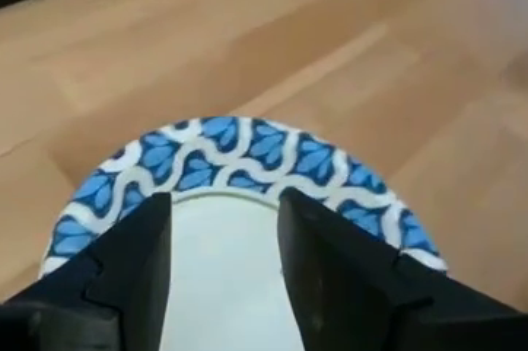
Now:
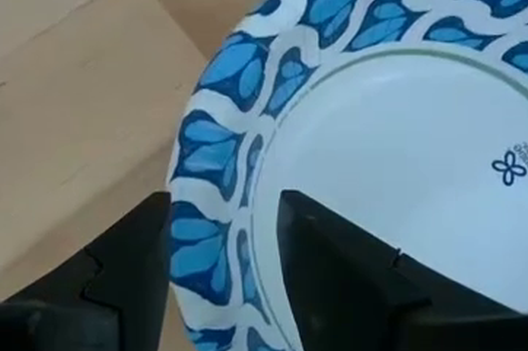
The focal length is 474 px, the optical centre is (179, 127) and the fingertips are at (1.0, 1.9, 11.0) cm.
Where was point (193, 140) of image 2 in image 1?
[62, 233]
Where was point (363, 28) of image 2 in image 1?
[184, 174]
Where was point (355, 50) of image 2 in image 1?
[181, 190]
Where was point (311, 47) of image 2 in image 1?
[147, 183]
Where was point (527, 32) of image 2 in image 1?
[287, 180]
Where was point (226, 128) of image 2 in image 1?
[85, 228]
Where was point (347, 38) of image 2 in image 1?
[174, 180]
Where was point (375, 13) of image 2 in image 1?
[190, 165]
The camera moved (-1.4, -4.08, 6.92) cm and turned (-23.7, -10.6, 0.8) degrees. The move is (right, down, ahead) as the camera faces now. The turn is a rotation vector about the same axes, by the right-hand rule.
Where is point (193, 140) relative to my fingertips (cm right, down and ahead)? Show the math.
Same point in image 1: (62, 233)
Lens distortion: small
Without the rotation = (62, 233) rotated by (23.7, 10.6, -0.8) degrees = (154, 34)
Disparity in y = 34 - 140 = -106 px
Pixels from centre = 34 - 127 = -93 px
Depth = (focal length × move down - pixels from centre × move ahead) / disparity = (474 × (-4.08) - (-93) × 6.92) / (-106) = (-1933.92 - (-643.56)) / (-106) = -1290.36 / (-106) = 12.2 cm
Right of the camera = (x - centre x) × depth / focal length = (193 - 179) × 12.2 / 474 = 0.4 cm
Down from the camera = (y - centre y) × depth / focal length = (140 - 127) × 12.2 / 474 = 0.3 cm
From the fingertips = (right, down, depth) - fingertips = (0.4, 0.3, 12.2) - (1.0, 1.9, 11.0) = (-0.6, -1.6, 1.2) cm
Would the fingertips close on that exact spot? no
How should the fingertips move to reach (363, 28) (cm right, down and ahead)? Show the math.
Same point in image 1: (184, 174)
Lens distortion: small
Without the rotation = (184, 174) rotated by (23.7, 10.6, -0.8) degrees = (276, -30)
Disparity in x = 276 - 363 = -87 px
Pixels from centre = 276 - 179 = 97 px
Depth = (focal length × move right - pixels from centre × move ahead) / disparity = (474 × (-1.4) - 97 × 6.92) / (-87) = (-663.6 - 671.24) / (-87) = -1334.84 / (-87) = 15.3 cm
Right of the camera = (x - centre x) × depth / focal length = (363 - 179) × 15.3 / 474 = 5.9 cm
Down from the camera = (y - centre y) × depth / focal length = (28 - 127) × 15.3 / 474 = -3.2 cm
From the fingertips = (right, down, depth) - fingertips = (5.9, -3.2, 15.3) - (1.0, 1.9, 11.0) = (4.9, -5.1, 4.3) cm
Would the fingertips close on that exact spot? no
